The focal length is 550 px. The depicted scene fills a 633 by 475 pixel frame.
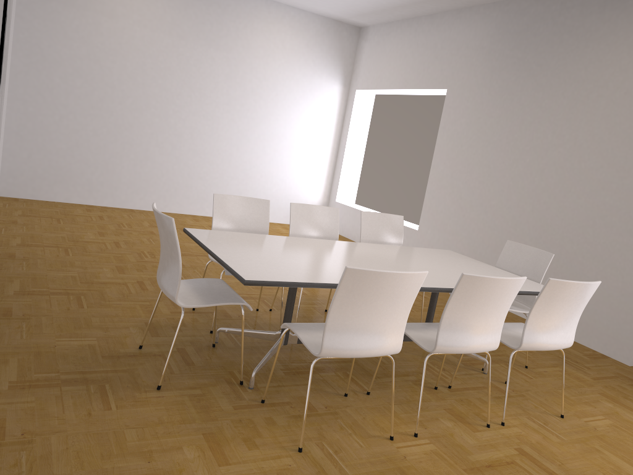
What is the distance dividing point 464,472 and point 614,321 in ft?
10.2

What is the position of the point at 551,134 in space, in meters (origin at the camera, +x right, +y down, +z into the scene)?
(2.49, -0.97, 5.80)

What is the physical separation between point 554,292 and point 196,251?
4.15 meters

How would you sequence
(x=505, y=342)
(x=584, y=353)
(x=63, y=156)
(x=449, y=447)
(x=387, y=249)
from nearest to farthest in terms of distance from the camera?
1. (x=449, y=447)
2. (x=505, y=342)
3. (x=387, y=249)
4. (x=584, y=353)
5. (x=63, y=156)

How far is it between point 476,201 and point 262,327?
358 cm

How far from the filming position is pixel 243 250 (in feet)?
11.0

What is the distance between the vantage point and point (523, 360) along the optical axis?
4519 millimetres

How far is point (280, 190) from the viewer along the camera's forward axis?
930 cm

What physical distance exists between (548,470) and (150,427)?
6.63ft

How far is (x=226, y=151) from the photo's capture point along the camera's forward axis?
8718mm

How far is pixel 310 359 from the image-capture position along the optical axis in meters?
3.73

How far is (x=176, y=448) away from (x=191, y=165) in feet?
21.3

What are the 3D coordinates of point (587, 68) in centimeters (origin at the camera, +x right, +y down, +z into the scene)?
(272, -158, 549)

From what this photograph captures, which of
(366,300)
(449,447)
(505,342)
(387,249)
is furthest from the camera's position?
(387,249)

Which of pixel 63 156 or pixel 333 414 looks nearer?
pixel 333 414

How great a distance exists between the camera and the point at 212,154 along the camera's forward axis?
8.63m

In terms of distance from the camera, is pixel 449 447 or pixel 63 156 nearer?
pixel 449 447

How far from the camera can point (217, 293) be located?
3.20 metres

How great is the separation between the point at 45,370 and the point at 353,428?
1.68 meters

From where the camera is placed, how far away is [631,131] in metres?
5.04

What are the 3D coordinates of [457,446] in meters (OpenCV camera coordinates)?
(0.75, 1.17, 2.91)

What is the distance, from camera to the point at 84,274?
4.68m
